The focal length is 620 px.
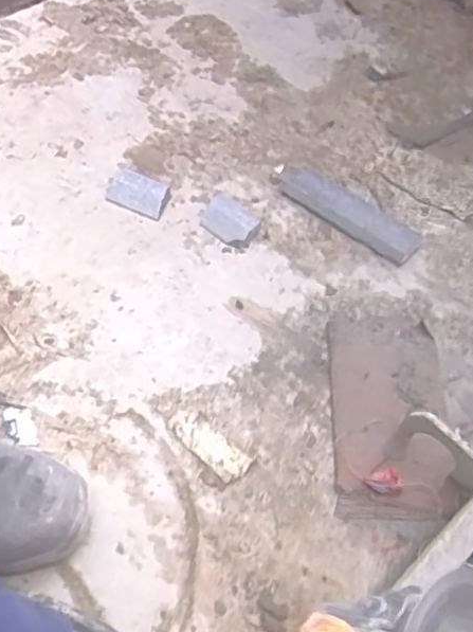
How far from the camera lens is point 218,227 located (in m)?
0.800

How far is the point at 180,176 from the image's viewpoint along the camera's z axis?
860mm

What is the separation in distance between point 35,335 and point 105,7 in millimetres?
699

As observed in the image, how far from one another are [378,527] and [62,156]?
2.077 ft

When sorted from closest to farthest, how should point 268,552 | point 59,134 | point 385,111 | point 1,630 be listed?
point 1,630 < point 268,552 < point 59,134 < point 385,111

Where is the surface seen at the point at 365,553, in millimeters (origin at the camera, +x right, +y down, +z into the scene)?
(120, 222, 593)

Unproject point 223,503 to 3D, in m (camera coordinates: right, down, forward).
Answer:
(-0.013, 0.182, 0.606)

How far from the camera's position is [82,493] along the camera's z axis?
54.7 cm

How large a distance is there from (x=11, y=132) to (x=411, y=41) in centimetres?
70.9

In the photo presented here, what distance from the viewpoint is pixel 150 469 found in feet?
2.020

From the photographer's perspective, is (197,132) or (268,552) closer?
(268,552)

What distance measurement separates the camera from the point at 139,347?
2.284 ft

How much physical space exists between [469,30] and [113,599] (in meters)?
1.121

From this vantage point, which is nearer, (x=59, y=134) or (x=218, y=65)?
(x=59, y=134)

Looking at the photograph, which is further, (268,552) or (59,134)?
(59,134)

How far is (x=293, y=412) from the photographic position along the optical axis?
0.665 m

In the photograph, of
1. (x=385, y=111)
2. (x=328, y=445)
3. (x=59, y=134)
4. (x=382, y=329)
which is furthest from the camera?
(x=385, y=111)

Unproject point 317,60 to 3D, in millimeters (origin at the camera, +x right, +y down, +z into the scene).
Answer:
(139, -437, 1055)

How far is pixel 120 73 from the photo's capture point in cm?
98.2

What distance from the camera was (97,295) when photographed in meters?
0.729

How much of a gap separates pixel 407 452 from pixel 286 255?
0.944ft

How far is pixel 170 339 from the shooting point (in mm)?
707

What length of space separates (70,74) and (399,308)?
25.05 inches
